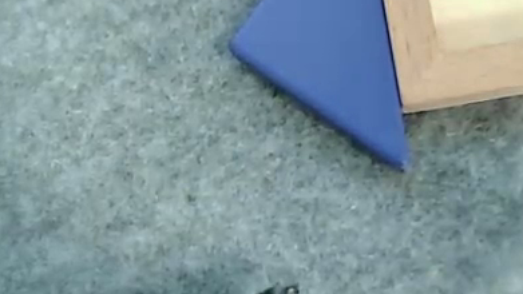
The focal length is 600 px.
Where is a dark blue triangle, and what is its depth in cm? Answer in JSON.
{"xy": [337, 39], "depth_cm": 12.8}
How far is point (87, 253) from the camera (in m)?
0.138
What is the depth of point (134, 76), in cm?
14.0
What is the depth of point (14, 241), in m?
0.139
